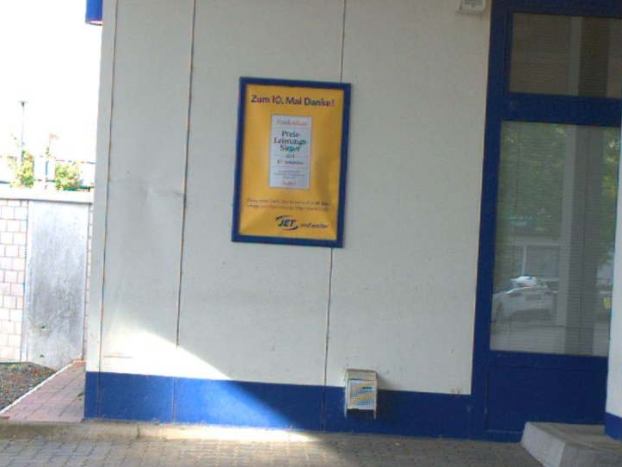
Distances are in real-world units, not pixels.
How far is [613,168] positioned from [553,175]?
15.5 inches

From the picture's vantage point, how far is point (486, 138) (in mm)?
9356

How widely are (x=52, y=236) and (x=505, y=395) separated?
6.12m

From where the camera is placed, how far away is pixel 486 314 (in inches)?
368

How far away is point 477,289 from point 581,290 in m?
0.73

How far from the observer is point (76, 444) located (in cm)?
888

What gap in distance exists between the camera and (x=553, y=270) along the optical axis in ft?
31.0

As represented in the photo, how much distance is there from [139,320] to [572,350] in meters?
2.92

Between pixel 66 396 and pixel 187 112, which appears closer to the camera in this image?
pixel 187 112

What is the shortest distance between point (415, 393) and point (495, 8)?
2502 mm

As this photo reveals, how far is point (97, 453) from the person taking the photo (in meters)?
8.64

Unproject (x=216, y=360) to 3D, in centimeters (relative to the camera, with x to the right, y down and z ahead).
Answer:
(-63, 80, 921)

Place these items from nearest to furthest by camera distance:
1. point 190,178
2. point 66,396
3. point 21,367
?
point 190,178, point 66,396, point 21,367

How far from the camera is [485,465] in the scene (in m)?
8.53

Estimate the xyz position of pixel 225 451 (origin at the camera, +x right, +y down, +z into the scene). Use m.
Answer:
(-0.54, 1.31, 8.68)

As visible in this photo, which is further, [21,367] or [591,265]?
[21,367]

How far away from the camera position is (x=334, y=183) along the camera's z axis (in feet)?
30.4

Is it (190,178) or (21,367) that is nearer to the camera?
(190,178)

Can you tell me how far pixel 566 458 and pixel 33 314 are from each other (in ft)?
23.2

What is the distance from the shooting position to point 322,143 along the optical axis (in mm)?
9233

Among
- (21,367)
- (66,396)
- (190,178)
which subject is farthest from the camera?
(21,367)

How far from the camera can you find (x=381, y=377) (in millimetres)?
9208

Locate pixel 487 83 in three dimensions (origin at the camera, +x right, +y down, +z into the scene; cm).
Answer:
(117, -95, 935)
